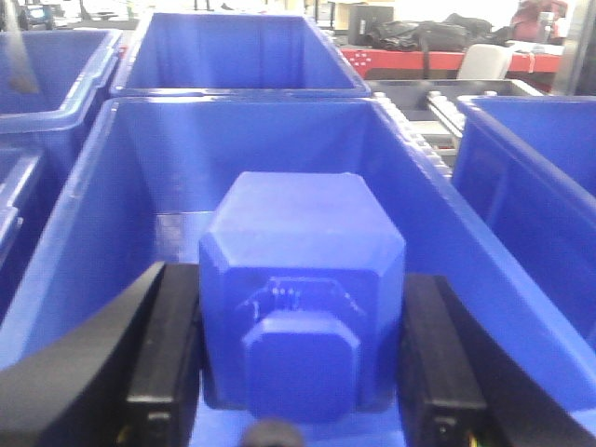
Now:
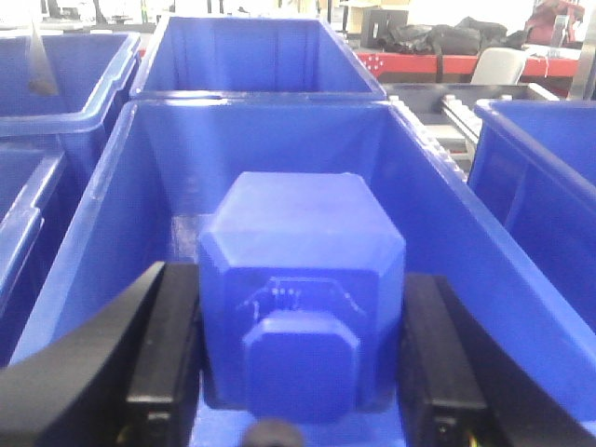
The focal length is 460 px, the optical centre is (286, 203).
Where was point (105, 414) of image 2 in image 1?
on the gripper
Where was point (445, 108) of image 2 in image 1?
[430, 104]
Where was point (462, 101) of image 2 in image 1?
[447, 97]
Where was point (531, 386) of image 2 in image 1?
on the gripper
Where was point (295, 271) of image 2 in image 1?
moved
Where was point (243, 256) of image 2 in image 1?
moved
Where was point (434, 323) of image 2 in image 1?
on the gripper
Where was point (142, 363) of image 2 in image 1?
on the gripper
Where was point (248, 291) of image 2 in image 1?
moved
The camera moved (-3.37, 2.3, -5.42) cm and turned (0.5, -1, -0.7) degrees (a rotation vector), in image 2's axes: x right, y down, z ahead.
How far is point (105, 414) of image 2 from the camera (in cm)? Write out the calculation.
In image 1: it moves with the camera, so can't triangulate
Depth ~ 7.1 cm
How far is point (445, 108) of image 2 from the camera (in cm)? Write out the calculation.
In image 1: (430, 104)
Lens distortion: small
Without the rotation = (430, 104) rotated by (-0.5, 1, 0.7) degrees = (440, 109)
Shift in x = 440 - 445 = -5 px, too small to triangulate
Depth ~ 110.7 cm
